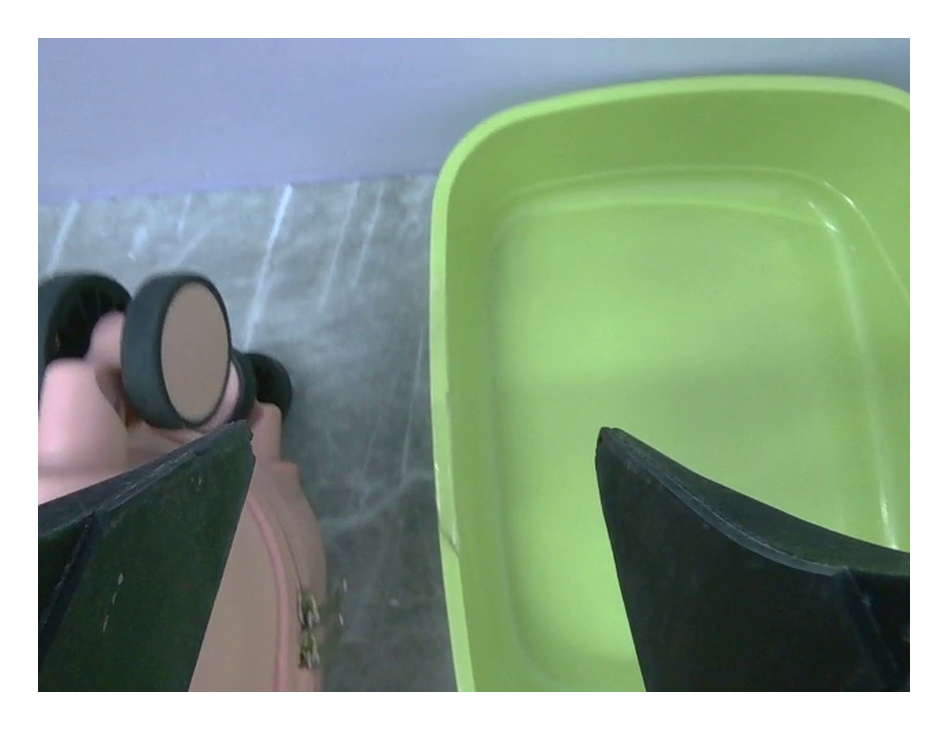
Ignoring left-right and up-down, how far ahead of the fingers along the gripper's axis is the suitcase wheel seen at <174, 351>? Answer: 45 mm.
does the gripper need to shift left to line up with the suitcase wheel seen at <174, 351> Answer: yep
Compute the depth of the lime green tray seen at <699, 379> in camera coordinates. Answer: Close to 362 mm.
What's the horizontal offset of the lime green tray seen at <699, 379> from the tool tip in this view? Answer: Roughly 163 mm to the right.
